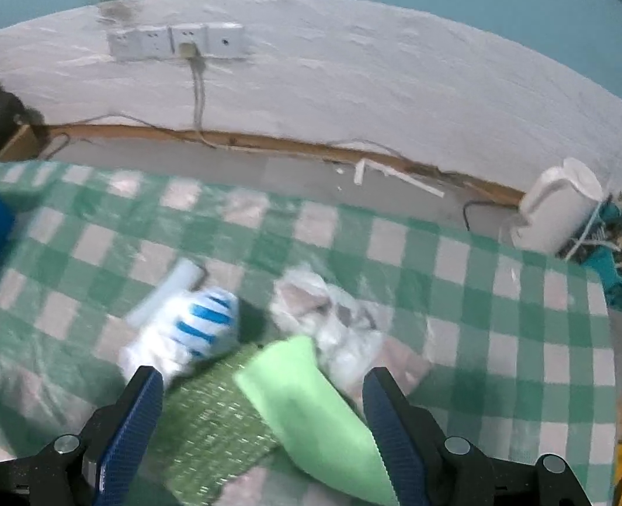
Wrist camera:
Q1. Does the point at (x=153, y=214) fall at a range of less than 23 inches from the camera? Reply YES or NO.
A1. YES

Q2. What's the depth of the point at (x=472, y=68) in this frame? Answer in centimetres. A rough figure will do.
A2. 62 centimetres

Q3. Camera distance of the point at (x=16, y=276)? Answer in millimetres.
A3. 231 millimetres

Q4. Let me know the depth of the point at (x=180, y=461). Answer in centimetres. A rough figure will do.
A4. 19 centimetres

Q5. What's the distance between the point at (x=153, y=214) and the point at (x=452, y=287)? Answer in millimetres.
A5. 261 millimetres

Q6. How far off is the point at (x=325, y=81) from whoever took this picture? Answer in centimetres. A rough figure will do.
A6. 72 centimetres

